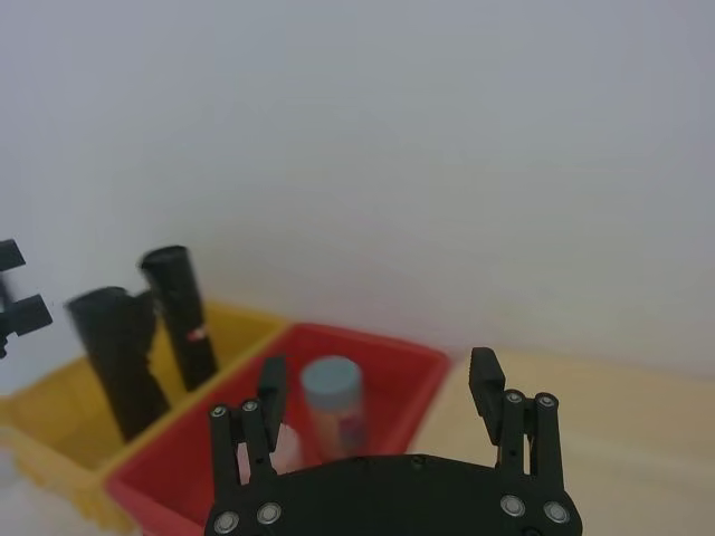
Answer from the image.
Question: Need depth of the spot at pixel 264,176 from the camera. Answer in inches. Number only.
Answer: 17.7

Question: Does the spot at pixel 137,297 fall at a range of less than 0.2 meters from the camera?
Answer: nope

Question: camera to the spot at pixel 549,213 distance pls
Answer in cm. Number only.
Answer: 33.9

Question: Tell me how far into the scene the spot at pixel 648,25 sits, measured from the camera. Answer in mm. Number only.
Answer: 270

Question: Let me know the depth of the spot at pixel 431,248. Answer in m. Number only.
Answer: 0.401

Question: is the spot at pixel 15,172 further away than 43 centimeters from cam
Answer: yep

